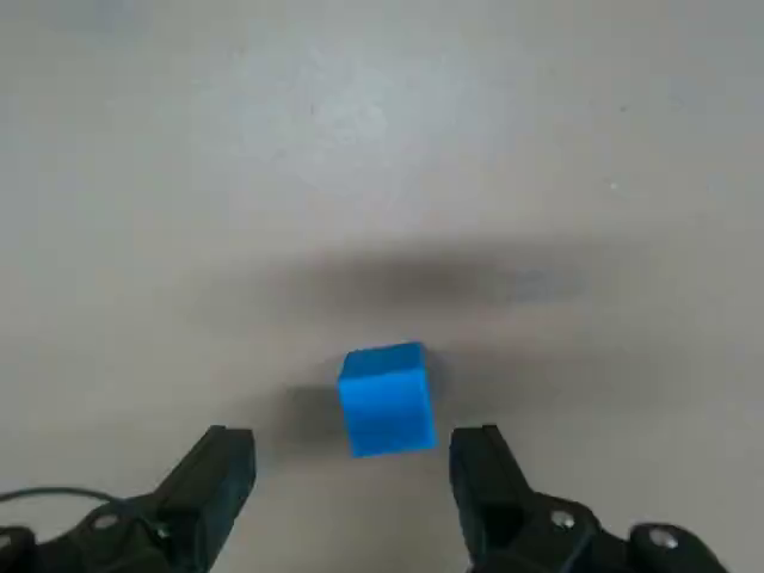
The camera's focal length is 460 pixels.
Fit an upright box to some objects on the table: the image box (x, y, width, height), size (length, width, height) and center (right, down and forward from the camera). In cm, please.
blue cube: [339, 343, 98, 114], [3.4, 3.4, 3.8], [0.3, 4.5, 19.6] cm

